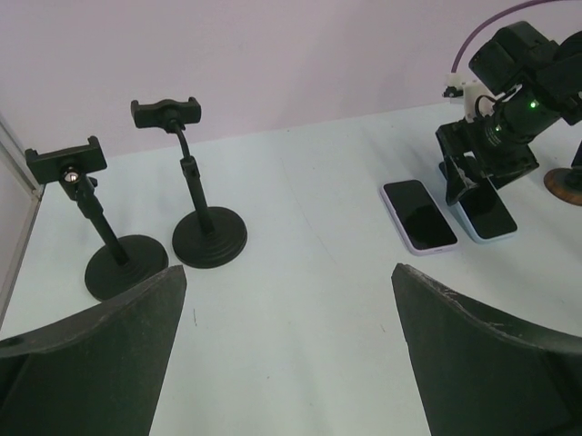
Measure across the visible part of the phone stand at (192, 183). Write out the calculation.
True size ≈ 22.9 cm
Edge pixels: (166, 99), (218, 266)
Apparent size = √((218 - 166)² + (266 - 99)²) = 175 px
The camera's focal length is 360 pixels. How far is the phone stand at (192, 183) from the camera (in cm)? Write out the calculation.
Distance from the camera = focal length × true size / apparent size = 360 × 22.9 / 175 = 47.1 cm
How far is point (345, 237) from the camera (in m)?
0.539
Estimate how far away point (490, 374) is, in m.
0.075
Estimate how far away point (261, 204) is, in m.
0.588
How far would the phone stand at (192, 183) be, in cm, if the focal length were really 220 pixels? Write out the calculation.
Distance from the camera = focal length × true size / apparent size = 220 × 22.9 / 175 = 28.8 cm
